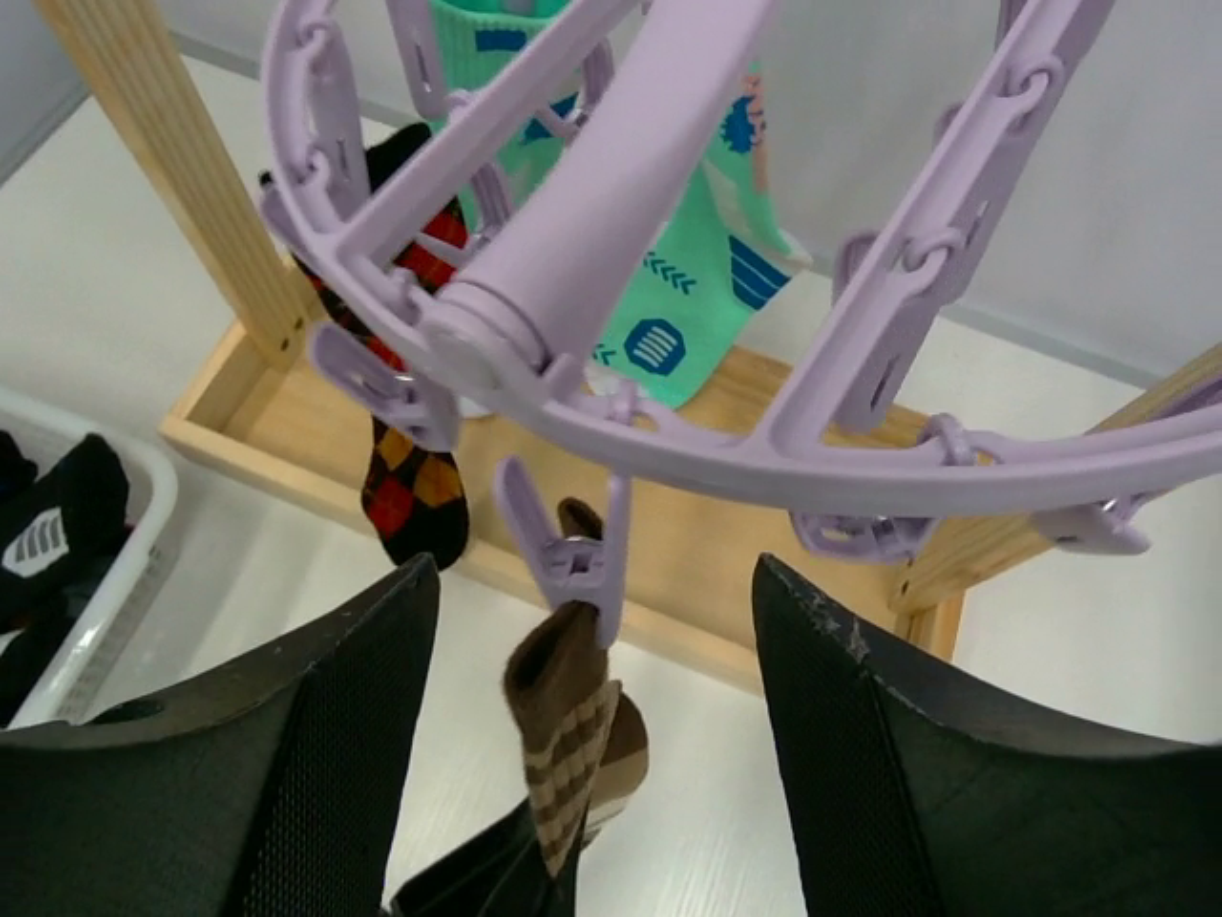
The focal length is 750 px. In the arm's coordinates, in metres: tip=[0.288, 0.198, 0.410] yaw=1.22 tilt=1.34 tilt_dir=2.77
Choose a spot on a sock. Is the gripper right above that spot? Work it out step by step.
Sock: at (65, 516)
Going straight down, the gripper lands at: (557, 758)
Gap right in the image ~ -0.296 m
Gap up in the image ~ 0.121 m
Image right, in the arm's axes = (cos(yaw), sin(yaw)) = (cos(1.22), sin(1.22)) = (0.344, 0.939)
Image up, in the arm's axes = (-sin(yaw), cos(yaw)) = (-0.939, 0.344)
Move = gap right * image right + gap up * image up = -0.296 * (0.344, 0.939) + 0.121 * (-0.939, 0.344) = (-0.215, -0.236) m
New position = tip + move = (0.288, 0.198) + (-0.215, -0.236) = (0.073, -0.038) m
Distance to move = sqrt((-0.215)**2 + (-0.236)**2) = 0.319 m
Lined up (within 0.02 m)? 0.319 >= 0.02, so no
